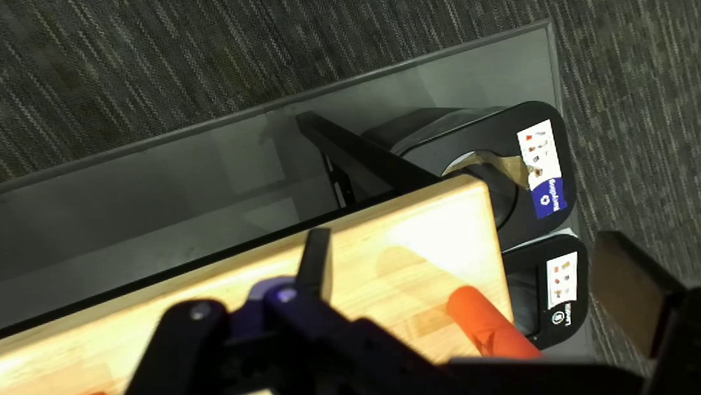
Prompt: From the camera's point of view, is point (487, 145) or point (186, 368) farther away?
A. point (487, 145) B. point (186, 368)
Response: A. point (487, 145)

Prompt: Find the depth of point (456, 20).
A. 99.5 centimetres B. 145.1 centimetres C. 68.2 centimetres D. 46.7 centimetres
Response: B. 145.1 centimetres

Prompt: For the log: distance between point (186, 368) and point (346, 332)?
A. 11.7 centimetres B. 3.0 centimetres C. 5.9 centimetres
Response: B. 3.0 centimetres

